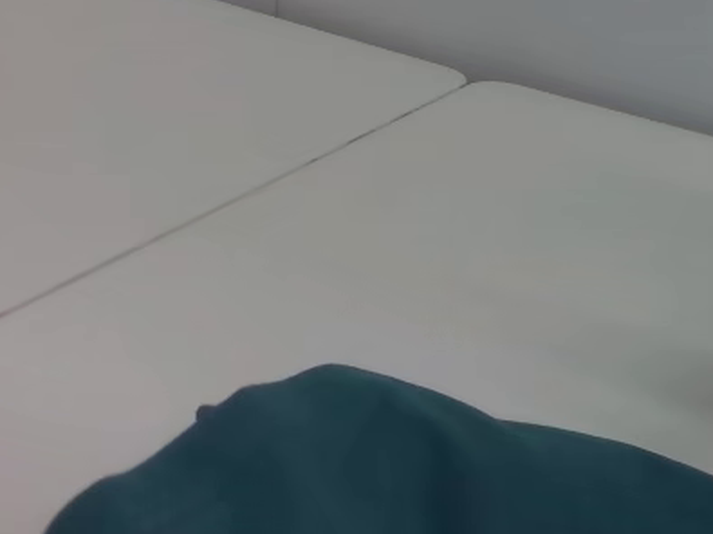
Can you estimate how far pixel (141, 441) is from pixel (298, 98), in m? I get 0.364 meters.
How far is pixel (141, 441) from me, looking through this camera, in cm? I'd say 39.3 centimeters.
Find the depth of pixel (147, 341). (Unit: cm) The camera is 44.8 centimeters from pixel (147, 341).
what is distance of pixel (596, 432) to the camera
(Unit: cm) Its depth is about 41.9 centimeters.
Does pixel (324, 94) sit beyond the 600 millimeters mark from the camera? Yes.
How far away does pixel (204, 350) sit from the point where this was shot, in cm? 44.6 centimeters or so.
